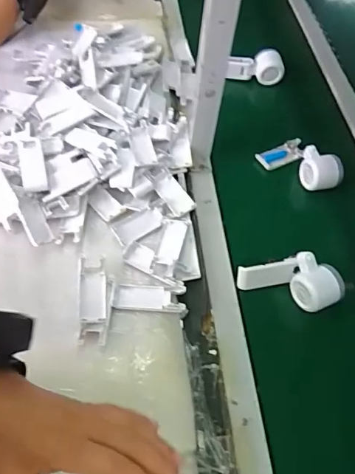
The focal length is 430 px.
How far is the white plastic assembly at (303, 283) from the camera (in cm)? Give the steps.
Opposite edges: (240, 266), (341, 299)
Actual size ≈ 15.8 cm
Size in the image = sqrt((341 - 240)^2 + (299 - 266)^2) = 106 px
Distance = focal length * actual size / size in the image = 430 * 15.8 / 106 = 64.1 cm
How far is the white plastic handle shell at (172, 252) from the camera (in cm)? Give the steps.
Opposite edges: (178, 220), (162, 276)
Actual size ≈ 9.1 cm
Size in the image = sqrt((178 - 162)^2 + (276 - 220)^2) = 58 px
Distance = focal length * actual size / size in the image = 430 * 9.1 / 58 = 67.5 cm
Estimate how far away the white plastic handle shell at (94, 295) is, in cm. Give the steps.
Opposite edges: (99, 257), (100, 345)
Actual size ≈ 12.5 cm
Size in the image = sqrt((100 - 99)^2 + (345 - 257)^2) = 88 px
Distance = focal length * actual size / size in the image = 430 * 12.5 / 88 = 61.1 cm
